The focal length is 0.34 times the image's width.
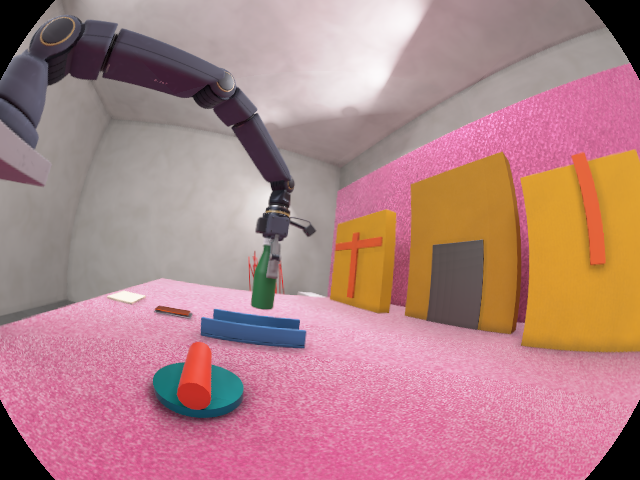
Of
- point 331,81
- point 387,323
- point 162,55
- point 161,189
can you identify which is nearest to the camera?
point 162,55

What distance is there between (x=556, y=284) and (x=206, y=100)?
0.915 m

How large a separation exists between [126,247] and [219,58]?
231.1cm

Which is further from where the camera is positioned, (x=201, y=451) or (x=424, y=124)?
(x=424, y=124)

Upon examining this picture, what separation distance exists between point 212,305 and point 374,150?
2530 millimetres

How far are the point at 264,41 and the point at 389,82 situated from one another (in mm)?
1130

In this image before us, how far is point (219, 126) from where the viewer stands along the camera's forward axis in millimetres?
2338

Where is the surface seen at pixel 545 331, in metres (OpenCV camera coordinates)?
(0.601, 0.244, 0.307)

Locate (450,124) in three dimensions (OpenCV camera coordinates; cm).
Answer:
(116.5, -103.1, 148.5)

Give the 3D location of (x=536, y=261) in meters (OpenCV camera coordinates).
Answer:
(0.601, 0.060, 0.379)

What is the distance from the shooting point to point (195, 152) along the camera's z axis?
7.687ft

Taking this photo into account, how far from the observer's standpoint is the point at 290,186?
0.528 metres

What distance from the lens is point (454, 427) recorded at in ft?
0.486

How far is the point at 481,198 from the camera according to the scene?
0.694 m

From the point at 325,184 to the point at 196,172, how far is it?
1842 millimetres

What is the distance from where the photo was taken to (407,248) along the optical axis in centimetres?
141.3

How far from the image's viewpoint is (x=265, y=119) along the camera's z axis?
2.228 meters

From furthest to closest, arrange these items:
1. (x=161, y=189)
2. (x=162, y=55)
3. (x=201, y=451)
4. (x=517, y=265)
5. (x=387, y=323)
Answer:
(x=161, y=189), (x=387, y=323), (x=517, y=265), (x=162, y=55), (x=201, y=451)

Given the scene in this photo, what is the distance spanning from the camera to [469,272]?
27.72 inches

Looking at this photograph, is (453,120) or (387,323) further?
(453,120)

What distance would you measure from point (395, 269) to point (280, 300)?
33.11 inches

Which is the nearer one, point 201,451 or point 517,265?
point 201,451

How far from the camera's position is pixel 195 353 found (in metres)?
0.217
